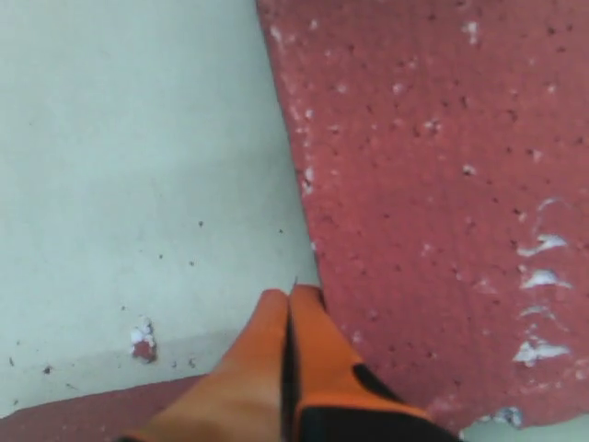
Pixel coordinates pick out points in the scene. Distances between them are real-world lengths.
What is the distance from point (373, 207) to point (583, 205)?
0.149 feet

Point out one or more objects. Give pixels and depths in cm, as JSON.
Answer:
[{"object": "small red-and-white chip", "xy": [143, 342], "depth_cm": 15.0}]

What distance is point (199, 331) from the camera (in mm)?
150

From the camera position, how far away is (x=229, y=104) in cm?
13.8

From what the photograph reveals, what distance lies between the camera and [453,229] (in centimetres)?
10.2

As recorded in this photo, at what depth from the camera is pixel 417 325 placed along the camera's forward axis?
10.5 cm

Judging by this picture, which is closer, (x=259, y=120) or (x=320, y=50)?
(x=320, y=50)

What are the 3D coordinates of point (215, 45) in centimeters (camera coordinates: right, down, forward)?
(-2.3, -4.6, 13.5)

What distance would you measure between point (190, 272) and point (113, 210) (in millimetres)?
31

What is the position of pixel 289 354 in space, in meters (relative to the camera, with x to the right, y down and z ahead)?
(-0.001, 0.033, 0.097)

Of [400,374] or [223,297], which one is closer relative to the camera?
[400,374]

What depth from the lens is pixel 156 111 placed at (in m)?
0.139

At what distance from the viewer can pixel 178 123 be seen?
13.9cm

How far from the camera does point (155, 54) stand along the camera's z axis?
13.6 centimetres

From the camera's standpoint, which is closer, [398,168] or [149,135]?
[398,168]

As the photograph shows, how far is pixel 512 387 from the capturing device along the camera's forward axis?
10.7 centimetres

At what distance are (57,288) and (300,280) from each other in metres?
0.079

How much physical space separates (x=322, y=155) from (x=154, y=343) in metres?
0.092
